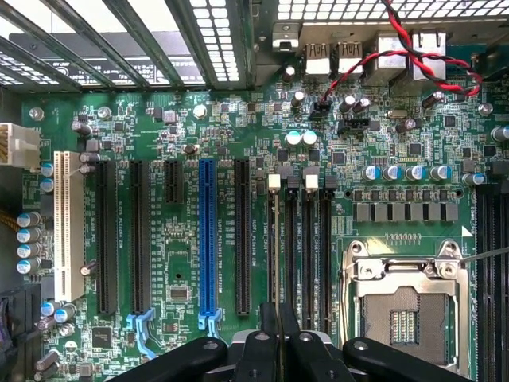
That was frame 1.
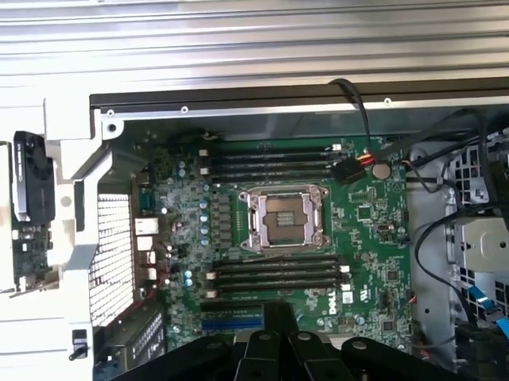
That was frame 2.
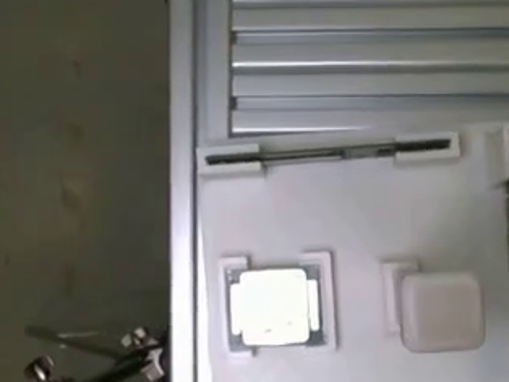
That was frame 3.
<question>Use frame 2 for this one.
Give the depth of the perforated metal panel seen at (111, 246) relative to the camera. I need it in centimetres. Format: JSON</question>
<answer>{"estimate_cm": 27.7}</answer>
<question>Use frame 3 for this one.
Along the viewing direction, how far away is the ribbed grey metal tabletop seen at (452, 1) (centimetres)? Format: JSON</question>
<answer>{"estimate_cm": 38.9}</answer>
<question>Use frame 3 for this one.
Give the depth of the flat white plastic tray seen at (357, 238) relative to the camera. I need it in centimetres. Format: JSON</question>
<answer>{"estimate_cm": 36.7}</answer>
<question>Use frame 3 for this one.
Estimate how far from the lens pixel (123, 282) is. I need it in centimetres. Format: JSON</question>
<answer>{"estimate_cm": 128.5}</answer>
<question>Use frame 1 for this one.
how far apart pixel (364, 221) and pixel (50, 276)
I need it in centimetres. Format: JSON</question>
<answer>{"estimate_cm": 19.4}</answer>
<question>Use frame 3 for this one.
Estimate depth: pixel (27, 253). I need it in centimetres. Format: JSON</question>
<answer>{"estimate_cm": 133.0}</answer>
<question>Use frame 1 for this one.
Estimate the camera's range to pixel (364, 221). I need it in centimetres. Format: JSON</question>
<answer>{"estimate_cm": 18.8}</answer>
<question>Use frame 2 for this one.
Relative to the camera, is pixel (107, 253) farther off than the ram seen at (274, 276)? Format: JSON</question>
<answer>{"estimate": false}</answer>
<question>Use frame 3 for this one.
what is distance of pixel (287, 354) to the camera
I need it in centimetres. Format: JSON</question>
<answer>{"estimate_cm": 36.4}</answer>
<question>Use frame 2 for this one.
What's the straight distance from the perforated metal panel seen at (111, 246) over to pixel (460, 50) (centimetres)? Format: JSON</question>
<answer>{"estimate_cm": 44.7}</answer>
